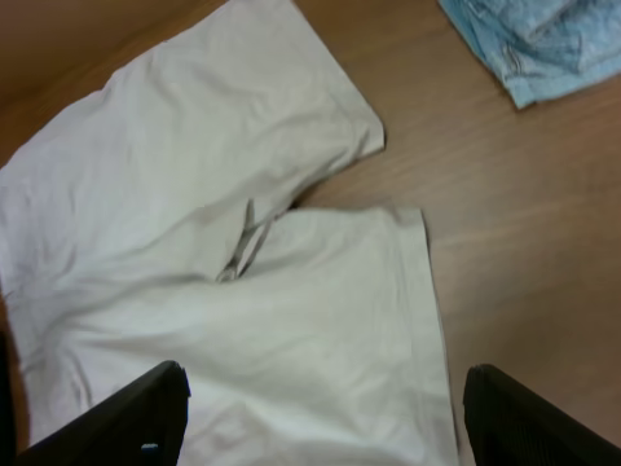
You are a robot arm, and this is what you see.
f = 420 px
the greyish-blue cloth at (554, 45) left/right from fingers = 20cm to the right
the greyish-blue cloth at (554, 45) depth estimate = 37cm
vertical error from the gripper axis to the greyish-blue cloth at (554, 45), wrist view = 7cm up
